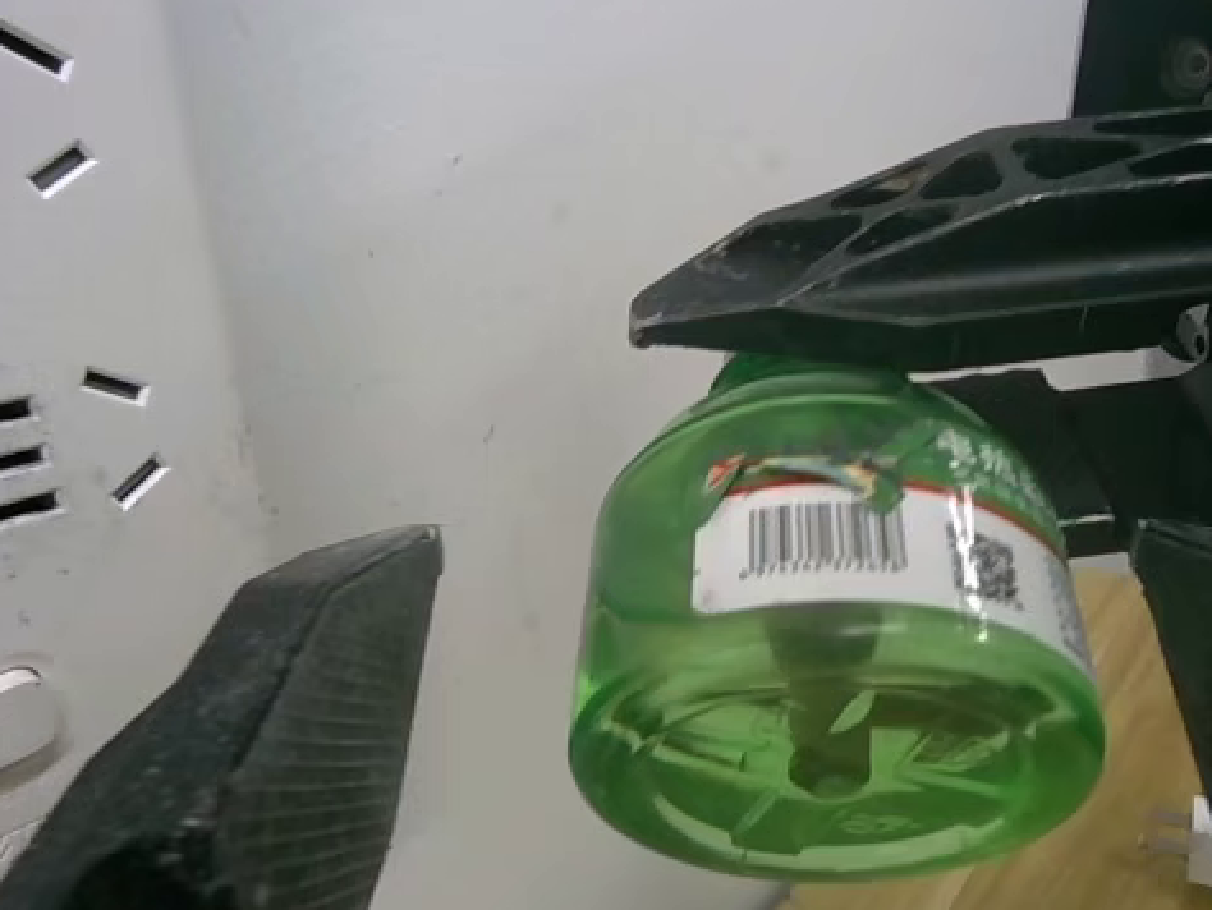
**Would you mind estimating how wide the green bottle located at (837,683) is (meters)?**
0.041 meters wide.

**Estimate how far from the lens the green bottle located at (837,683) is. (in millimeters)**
It's 76 millimeters away.

